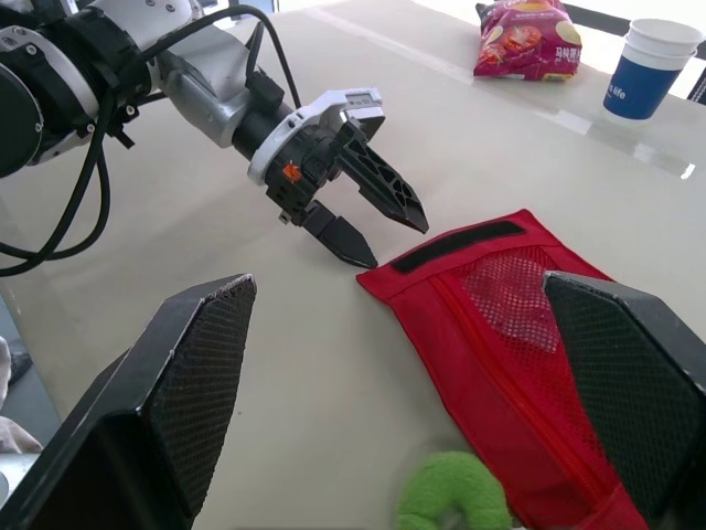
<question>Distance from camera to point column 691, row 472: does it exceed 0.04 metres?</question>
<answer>Yes</answer>
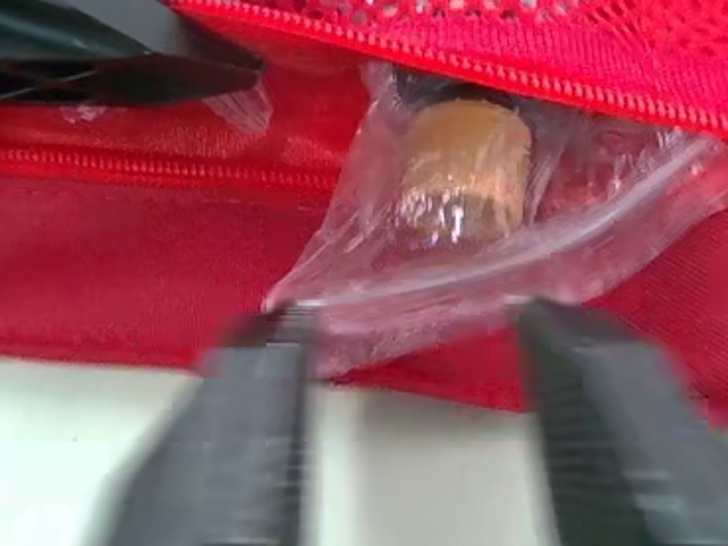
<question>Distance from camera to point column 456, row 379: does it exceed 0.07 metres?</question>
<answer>Yes</answer>
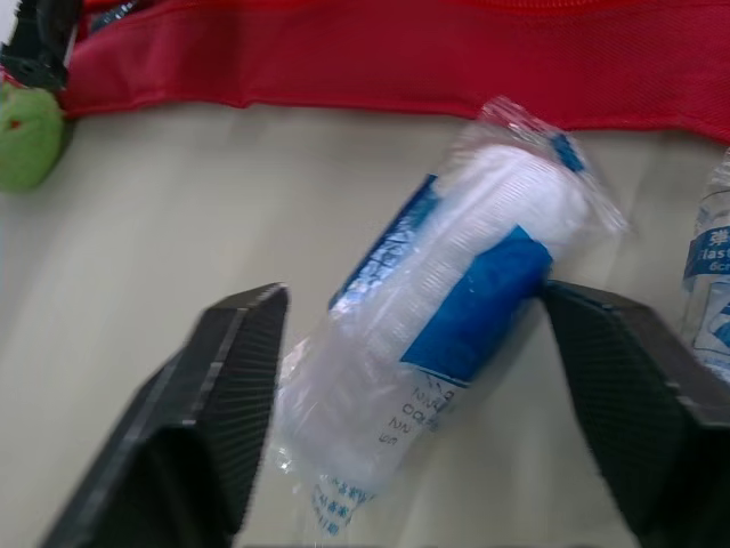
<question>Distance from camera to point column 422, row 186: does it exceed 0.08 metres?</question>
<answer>Yes</answer>
